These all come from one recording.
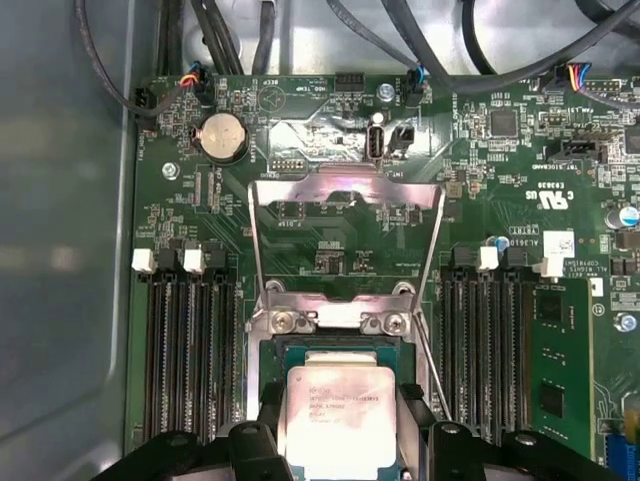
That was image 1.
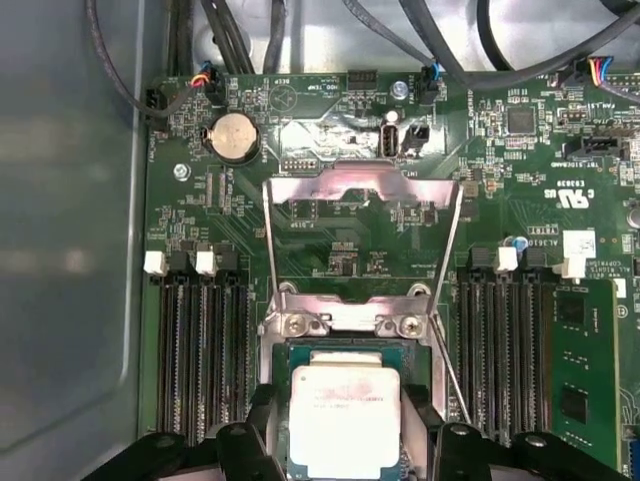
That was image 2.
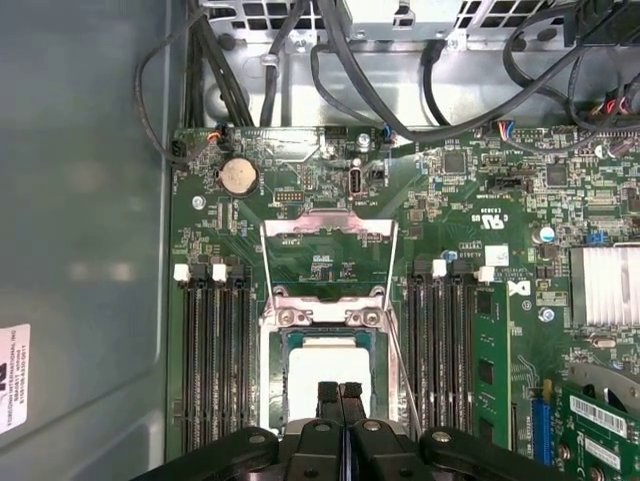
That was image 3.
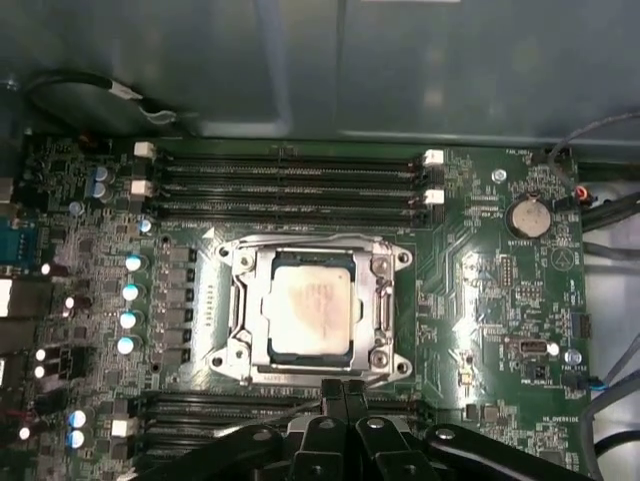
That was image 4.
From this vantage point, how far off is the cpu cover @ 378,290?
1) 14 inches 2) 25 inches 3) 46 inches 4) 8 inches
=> 4) 8 inches
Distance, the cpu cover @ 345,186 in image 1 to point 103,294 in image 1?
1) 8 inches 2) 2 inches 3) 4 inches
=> 3) 4 inches
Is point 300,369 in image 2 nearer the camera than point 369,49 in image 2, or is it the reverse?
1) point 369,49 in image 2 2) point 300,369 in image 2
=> 2) point 300,369 in image 2
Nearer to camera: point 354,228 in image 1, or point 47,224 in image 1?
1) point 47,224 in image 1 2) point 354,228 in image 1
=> 1) point 47,224 in image 1
